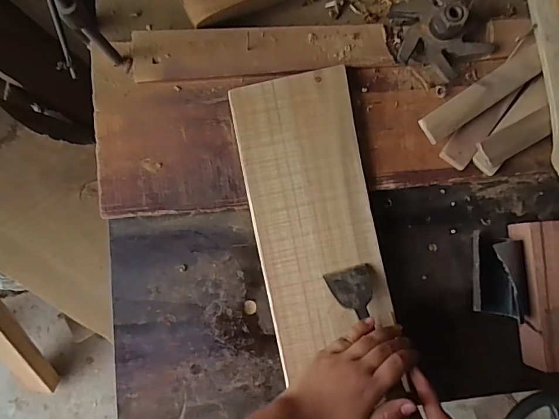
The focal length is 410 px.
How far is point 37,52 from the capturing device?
803 mm

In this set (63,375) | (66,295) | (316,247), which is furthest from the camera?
(63,375)

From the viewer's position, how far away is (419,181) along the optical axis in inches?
20.92

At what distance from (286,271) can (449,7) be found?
375 mm

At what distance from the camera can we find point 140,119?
1.681 ft

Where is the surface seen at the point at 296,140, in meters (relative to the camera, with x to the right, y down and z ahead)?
(0.021, -0.085, 0.505)

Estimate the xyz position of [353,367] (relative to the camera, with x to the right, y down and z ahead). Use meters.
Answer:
(0.072, 0.156, 0.401)

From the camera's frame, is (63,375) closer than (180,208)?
No

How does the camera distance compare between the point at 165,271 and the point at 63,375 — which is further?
the point at 63,375

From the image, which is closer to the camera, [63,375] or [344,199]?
[344,199]

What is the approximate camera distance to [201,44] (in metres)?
0.513

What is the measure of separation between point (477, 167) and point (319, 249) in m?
0.236

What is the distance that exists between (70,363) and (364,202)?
1110 millimetres

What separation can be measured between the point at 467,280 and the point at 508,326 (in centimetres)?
8.1

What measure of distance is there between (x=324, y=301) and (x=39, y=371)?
100.2cm

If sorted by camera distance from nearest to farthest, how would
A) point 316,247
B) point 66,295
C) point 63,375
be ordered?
point 316,247, point 66,295, point 63,375

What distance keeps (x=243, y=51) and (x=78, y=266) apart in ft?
2.033

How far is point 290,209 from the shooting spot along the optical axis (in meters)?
0.499

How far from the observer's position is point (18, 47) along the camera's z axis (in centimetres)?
78.0

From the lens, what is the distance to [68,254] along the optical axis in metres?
0.838

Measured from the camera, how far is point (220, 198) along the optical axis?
50.9 cm

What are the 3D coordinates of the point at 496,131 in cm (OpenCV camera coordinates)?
(27.8, -10.0, 52.2)

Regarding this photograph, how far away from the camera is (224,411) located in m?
0.503
